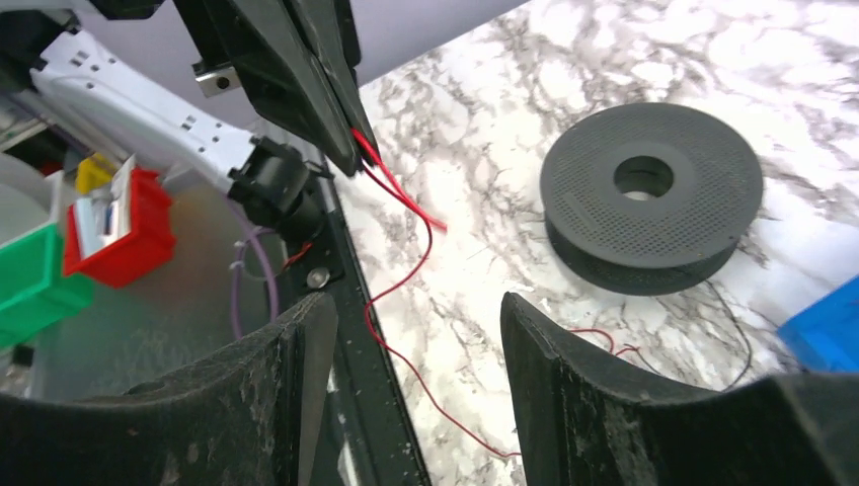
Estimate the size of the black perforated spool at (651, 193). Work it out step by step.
Real span ~ 20.3 cm
Edge pixels: (651, 103), (651, 294)
Span in pixels = 294 - 103 = 191 px
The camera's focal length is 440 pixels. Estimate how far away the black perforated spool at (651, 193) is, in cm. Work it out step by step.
Depth = focal length * real span / span in pixels = 440 * 20.3 / 191 = 46.8 cm
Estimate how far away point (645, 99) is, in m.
0.557
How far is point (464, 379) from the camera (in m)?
0.450
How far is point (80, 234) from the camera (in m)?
0.628
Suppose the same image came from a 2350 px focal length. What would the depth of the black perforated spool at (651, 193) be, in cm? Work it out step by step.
Depth = focal length * real span / span in pixels = 2350 * 20.3 / 191 = 249.8 cm
